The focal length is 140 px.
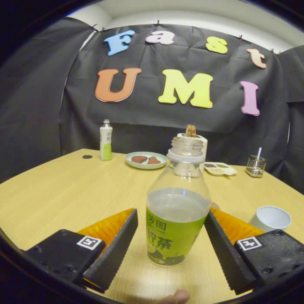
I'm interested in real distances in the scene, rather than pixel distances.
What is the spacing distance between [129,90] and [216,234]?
0.87 meters

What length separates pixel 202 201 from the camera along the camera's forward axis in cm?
10.0

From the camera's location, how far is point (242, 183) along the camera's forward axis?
16.40 inches

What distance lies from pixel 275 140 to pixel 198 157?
3.414 ft

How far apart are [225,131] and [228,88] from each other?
34.9 centimetres

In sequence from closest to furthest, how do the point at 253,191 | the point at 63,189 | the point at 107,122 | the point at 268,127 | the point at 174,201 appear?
the point at 174,201 → the point at 63,189 → the point at 253,191 → the point at 107,122 → the point at 268,127

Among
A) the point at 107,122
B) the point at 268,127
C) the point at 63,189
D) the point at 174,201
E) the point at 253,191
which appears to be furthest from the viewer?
the point at 268,127

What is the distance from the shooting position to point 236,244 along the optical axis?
0.06 meters

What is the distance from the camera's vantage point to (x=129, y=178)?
43.6 centimetres

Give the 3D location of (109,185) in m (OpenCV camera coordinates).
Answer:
(-0.126, 0.109, 0.367)

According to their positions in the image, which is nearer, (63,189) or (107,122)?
(63,189)

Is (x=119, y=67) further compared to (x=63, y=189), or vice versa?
(x=119, y=67)

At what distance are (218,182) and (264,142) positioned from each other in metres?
0.65

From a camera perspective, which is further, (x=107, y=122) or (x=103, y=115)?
(x=103, y=115)

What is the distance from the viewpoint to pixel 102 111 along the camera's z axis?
775 mm

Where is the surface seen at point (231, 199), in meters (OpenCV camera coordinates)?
(0.216, 0.155, 0.308)

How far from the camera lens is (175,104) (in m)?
0.75

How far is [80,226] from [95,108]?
0.79 metres

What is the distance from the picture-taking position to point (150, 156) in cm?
67.9

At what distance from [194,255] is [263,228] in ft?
0.37

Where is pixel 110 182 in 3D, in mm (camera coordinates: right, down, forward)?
(-127, 105, 387)

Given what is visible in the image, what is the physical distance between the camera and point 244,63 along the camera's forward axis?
0.64 meters

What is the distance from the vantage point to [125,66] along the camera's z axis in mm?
739
